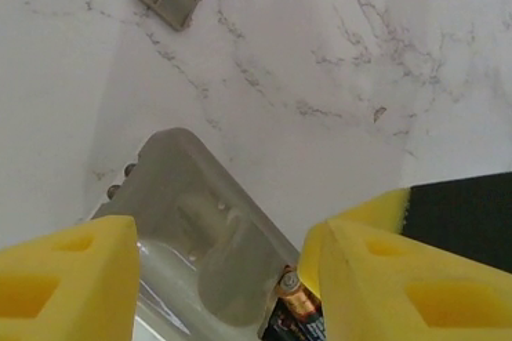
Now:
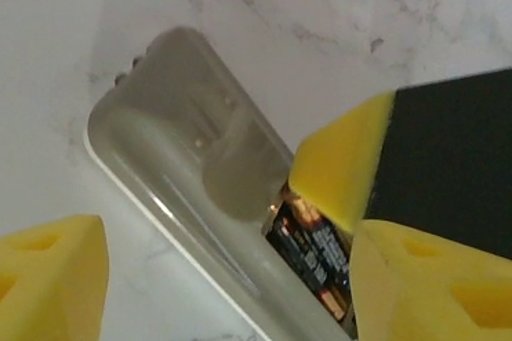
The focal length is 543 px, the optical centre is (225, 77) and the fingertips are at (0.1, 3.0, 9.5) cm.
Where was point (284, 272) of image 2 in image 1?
out of view
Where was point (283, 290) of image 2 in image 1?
out of view
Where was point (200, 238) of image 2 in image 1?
out of view
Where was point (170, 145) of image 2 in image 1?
[163, 260]
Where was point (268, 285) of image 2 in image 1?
out of view
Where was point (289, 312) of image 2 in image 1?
out of view
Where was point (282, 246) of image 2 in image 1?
out of view
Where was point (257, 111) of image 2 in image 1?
[255, 208]
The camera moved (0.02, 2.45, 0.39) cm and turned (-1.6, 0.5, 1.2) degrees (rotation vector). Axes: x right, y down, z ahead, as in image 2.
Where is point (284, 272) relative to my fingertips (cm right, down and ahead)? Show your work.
Same point in image 1: out of view, so can't triangulate
Depth by eye ≈ 15.8 cm
Right of the camera = (x − centre x) × depth / focal length = (284 − 225) × 15.8 / 543 = 1.7 cm
Down from the camera = (y − centre y) × depth / focal length = (272 − 77) × 15.8 / 543 = 5.7 cm
Offset = (right, down, depth) − fingertips = (1.7, 5.7, 15.8) − (0.1, 3.0, 9.5) = (1.6, 2.7, 6.3) cm
Would the fingertips close on that exact spot? no
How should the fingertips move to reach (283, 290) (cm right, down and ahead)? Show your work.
Same point in image 1: out of view, so can't triangulate
Depth by eye ≈ 15.9 cm
Right of the camera = (x − centre x) × depth / focal length = (283 − 225) × 15.9 / 543 = 1.7 cm
Down from the camera = (y − centre y) × depth / focal length = (290 − 77) × 15.9 / 543 = 6.2 cm
Offset = (right, down, depth) − fingertips = (1.7, 6.2, 15.9) − (0.1, 3.0, 9.5) = (1.6, 3.2, 6.4) cm
Would the fingertips close on that exact spot? no
